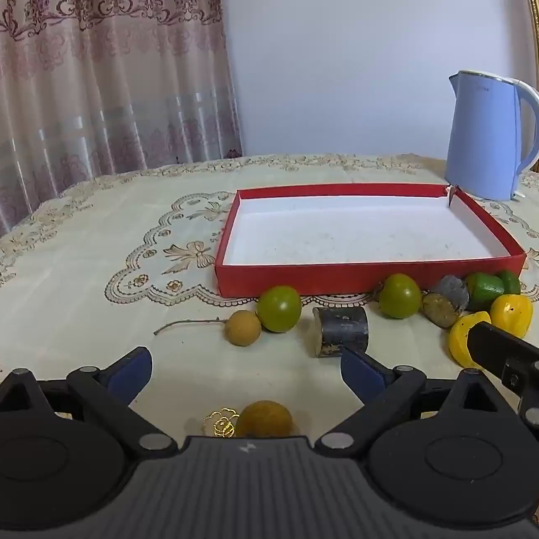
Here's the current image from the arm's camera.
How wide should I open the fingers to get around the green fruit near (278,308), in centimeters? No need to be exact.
3
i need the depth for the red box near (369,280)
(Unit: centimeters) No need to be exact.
25
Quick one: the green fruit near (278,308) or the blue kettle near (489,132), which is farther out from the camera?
blue kettle
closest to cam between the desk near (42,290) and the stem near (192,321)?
stem
